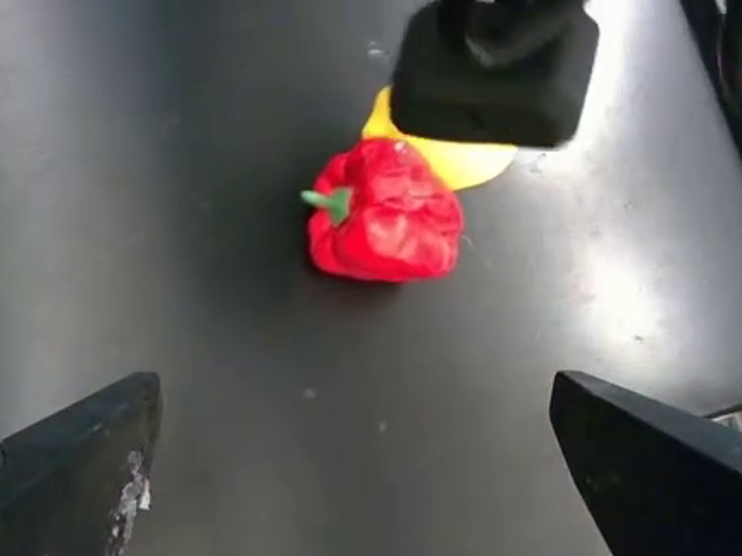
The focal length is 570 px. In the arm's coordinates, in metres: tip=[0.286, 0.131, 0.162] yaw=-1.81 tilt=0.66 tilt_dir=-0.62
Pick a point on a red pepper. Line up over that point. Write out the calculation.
Red pepper: pixel (388, 214)
Spot straight below the gripper: (241, 434)
Error right in the picture ≈ 0.055 m
Error up in the picture ≈ 0.099 m
Picture right, in the arm's axes = (cos(yaw), sin(yaw)) = (cos(-1.81), sin(-1.81)) = (-0.237, -0.972)
Picture up, in the arm's axes = (-sin(yaw), cos(yaw)) = (0.972, -0.237)
Move = error right × picture right + error up × picture up = 0.055 × (-0.237, -0.972) + 0.099 × (0.972, -0.237) = (0.083, -0.077) m
Target = tip + move = (0.286, 0.131) + (0.083, -0.077) = (0.369, 0.054) m
Length of the move = √(0.083² + (-0.077)²) = 0.113 m
Lined up before moving (within 0.02 m)? 0.113 ≥ 0.02, so no
